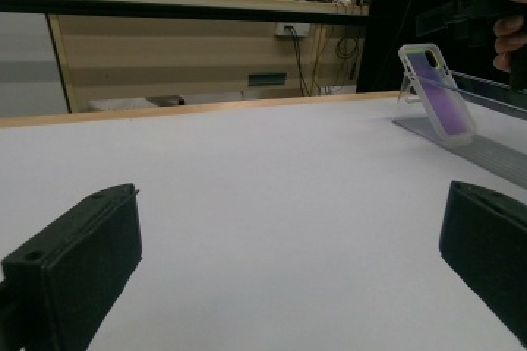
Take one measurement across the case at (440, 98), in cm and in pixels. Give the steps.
Real size ≈ 15.8 cm
Opposite edges: (413, 44), (462, 142)
Size in the image = √((462 - 413)² + (142 - 44)²) = 110 px
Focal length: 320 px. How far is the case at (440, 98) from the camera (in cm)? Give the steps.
Depth = focal length × real size / size in the image = 320 × 15.8 / 110 = 46.0 cm
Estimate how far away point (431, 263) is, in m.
0.220
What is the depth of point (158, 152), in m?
0.338
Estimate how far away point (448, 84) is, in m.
0.444
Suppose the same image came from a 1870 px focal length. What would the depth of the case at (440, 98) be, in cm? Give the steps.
Depth = focal length × real size / size in the image = 1870 × 15.8 / 110 = 268.6 cm
